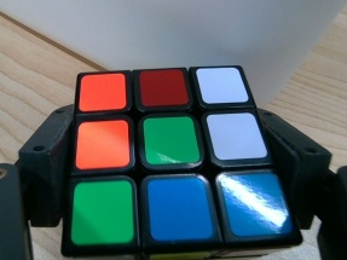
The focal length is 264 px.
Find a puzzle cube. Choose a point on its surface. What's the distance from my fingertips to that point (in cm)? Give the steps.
Where the fingertips would meet: pixel (159, 130), depth: about 11.2 cm
Puzzle cube: pixel (167, 156), depth: about 7.6 cm
Ahead = object depth - fingertip depth = 7.6 - 11.2 = -3.6 cm
Right of the fingertips: about 0.0 cm
Down from the fingertips: about 0.6 cm
Straight-line distance = sqrt(ahead^2 + right^2 + down^2) = sqrt((-3.6)^2 + 0.0^2 + 0.6^2) = 3.6 cm
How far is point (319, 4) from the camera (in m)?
0.074
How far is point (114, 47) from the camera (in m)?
0.127
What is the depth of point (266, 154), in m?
0.075
